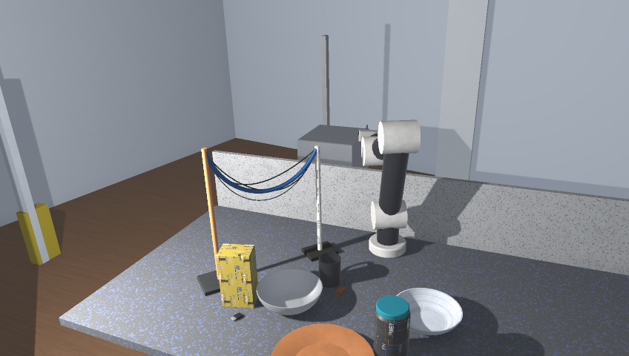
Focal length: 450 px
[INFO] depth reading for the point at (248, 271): 4 ft.
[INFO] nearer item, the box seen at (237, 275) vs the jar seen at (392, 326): The jar.
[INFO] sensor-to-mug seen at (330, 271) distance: 4 ft.
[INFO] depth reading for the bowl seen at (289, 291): 4 ft.
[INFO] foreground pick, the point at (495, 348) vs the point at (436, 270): The point at (495, 348).
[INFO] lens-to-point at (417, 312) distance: 4 ft.
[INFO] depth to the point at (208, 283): 5 ft.
